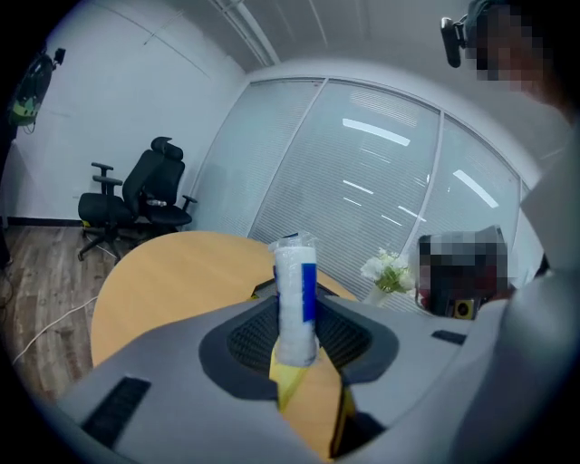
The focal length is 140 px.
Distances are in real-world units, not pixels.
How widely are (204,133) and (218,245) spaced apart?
1774 mm

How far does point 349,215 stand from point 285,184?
532mm

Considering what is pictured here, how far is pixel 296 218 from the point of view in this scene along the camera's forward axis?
1.013 meters

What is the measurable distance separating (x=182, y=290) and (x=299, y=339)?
1.048 ft

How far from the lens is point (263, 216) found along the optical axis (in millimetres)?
1110

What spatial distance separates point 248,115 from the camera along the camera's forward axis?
1.211m

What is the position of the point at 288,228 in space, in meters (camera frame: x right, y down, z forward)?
(-0.023, -0.015, 1.035)

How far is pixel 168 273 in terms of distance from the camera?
27.4 cm

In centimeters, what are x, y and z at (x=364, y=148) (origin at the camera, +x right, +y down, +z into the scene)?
(52.6, -59.7, 83.1)

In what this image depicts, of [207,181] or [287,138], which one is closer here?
[287,138]

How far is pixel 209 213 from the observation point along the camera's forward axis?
1.356 m

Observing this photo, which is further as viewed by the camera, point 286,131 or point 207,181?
point 207,181

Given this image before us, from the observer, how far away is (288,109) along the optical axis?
1.045 meters

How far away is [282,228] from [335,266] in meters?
0.485

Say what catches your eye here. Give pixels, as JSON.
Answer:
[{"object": "yellow box", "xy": [290, 385]}]

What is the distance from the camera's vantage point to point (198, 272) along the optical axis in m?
0.349

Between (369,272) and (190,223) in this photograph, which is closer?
(369,272)

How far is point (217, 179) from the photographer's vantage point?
4.357ft
